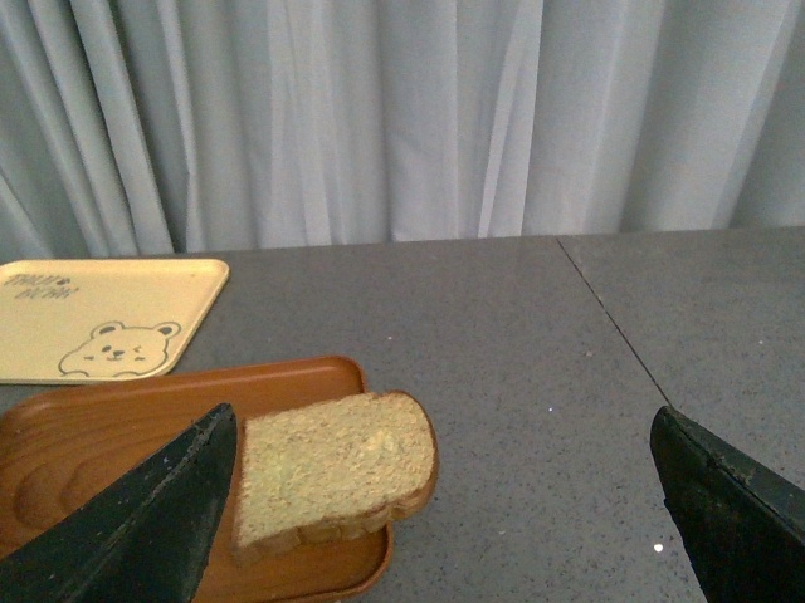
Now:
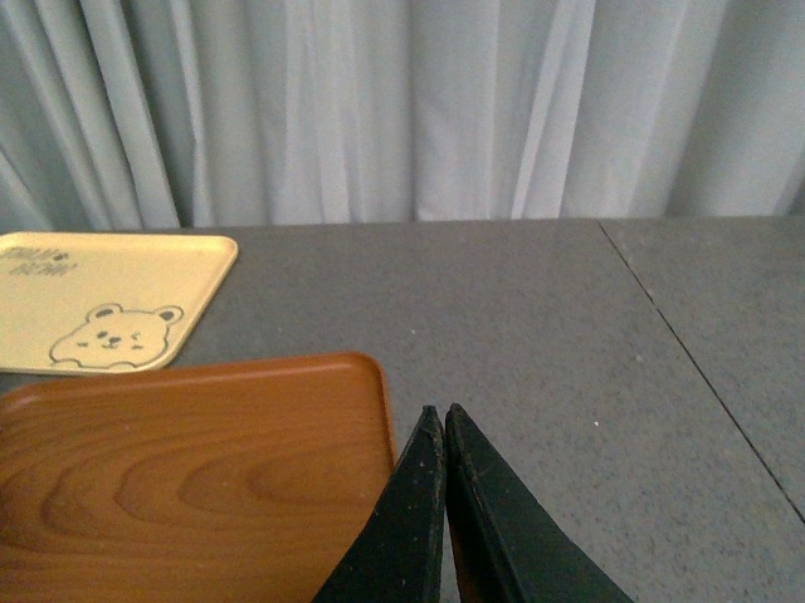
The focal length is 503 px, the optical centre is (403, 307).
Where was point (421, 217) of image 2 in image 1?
[397, 238]
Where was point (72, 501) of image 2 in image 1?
[88, 490]
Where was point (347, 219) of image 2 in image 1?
[329, 241]
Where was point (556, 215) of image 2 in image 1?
[519, 233]
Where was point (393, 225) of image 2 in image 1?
[370, 246]
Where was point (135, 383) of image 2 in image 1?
[139, 389]
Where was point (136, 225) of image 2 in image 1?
[133, 251]
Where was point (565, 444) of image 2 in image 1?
[523, 427]
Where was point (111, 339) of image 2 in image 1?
[115, 352]
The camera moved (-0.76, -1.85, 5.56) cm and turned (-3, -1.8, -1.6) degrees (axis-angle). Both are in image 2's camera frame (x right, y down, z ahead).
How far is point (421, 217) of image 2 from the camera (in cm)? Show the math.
Match in image 1: (397, 238)
Lens distortion: small
With the camera's turn undone = (397, 238) rotated by (3, 1.8, 1.6) degrees = (415, 211)
Disparity in x = 415 - 421 = -6 px, too small to triangulate
Depth: about 63.8 cm
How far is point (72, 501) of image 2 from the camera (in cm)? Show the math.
Match in image 1: (88, 490)
Lens distortion: small
With the camera's turn undone = (88, 490) rotated by (3, 1.8, 1.6) degrees = (110, 449)
Disparity in y = 449 - 501 = -52 px
Pixels from centre = 449 - 307 = 142 px
Depth = (focal length * move down - pixels from centre * move ahead) / disparity = (503 * (-1.85) - 142 * 5.56) / (-52) = (-930.55 - 789.52) / (-52) = -1720.07 / (-52) = 33.1 cm
